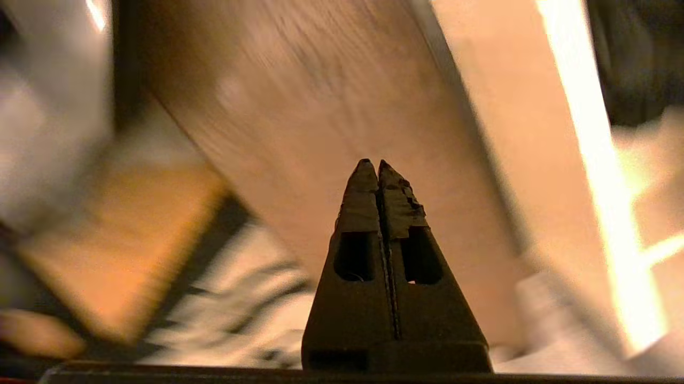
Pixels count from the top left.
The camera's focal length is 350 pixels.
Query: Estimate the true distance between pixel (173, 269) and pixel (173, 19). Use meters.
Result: I'd say 0.447 m.
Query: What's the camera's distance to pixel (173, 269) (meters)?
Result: Looks like 0.672 m.
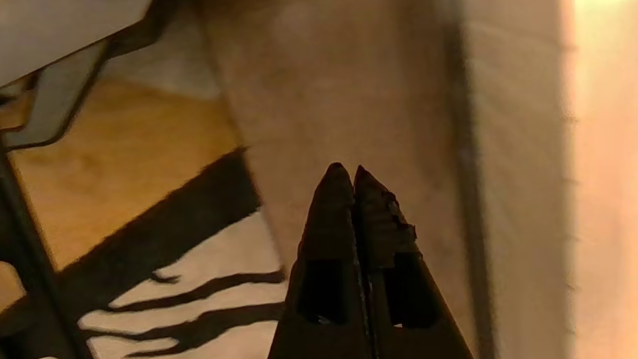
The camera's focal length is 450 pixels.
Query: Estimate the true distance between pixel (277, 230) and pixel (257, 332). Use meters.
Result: I'd say 0.181 m.
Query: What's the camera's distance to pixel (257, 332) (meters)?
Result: Looks like 0.689 m.
